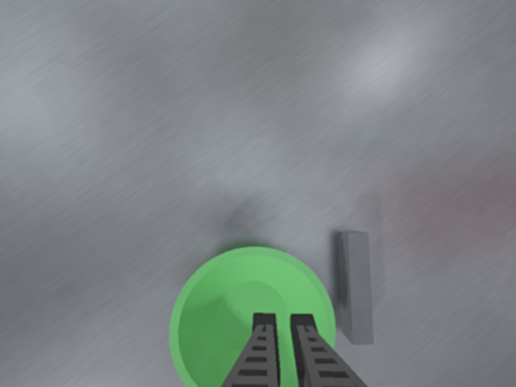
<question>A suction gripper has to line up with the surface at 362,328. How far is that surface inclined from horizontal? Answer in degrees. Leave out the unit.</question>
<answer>0</answer>
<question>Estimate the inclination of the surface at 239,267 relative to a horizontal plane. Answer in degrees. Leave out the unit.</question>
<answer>48</answer>
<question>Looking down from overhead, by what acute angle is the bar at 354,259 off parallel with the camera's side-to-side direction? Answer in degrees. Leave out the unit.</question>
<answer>89</answer>
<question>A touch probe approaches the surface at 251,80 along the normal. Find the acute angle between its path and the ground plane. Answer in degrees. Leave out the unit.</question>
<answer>90</answer>
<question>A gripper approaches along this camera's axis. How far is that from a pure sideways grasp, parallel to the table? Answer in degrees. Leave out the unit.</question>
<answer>84</answer>
